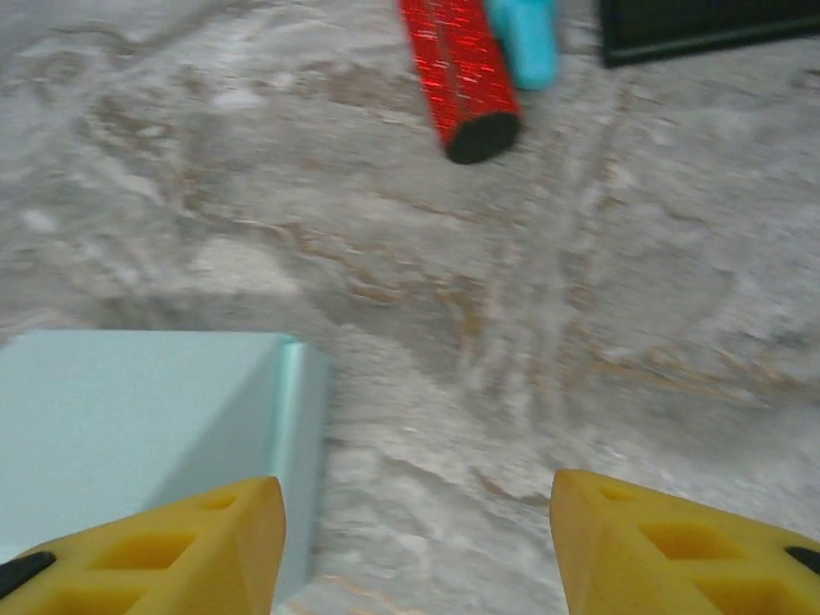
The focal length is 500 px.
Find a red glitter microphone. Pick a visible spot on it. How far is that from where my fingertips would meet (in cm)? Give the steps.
Where the fingertips would meet: pixel (417, 497), depth ≈ 9.3 cm
Red glitter microphone: pixel (459, 60), depth ≈ 22.0 cm
Forward = object depth − fingertip depth = 22.0 − 9.3 = 12.7 cm
Right of the fingertips ≈ 2.0 cm
Down from the fingertips ≈ -14.4 cm
Distance = √(forward² + right² + down²) = √(12.7² + 2.0² + (-14.4)²) = 19.3 cm
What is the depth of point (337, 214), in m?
0.26
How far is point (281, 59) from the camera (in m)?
0.30
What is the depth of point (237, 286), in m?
0.27
